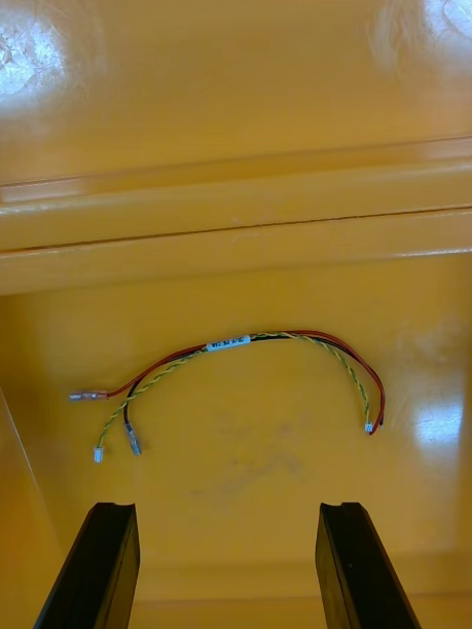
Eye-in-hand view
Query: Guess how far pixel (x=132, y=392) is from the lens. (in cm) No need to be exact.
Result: Maybe 23 centimetres.
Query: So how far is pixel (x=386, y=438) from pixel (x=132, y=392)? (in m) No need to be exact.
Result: It comes to 0.15 metres.
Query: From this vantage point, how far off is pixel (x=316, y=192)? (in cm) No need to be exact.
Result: I'd say 13 centimetres.
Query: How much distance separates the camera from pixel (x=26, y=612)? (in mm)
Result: Roughly 243 millimetres from the viewpoint.
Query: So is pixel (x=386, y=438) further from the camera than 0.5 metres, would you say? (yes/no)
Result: no
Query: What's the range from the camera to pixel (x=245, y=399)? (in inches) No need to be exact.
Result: I'd estimate 9 inches.
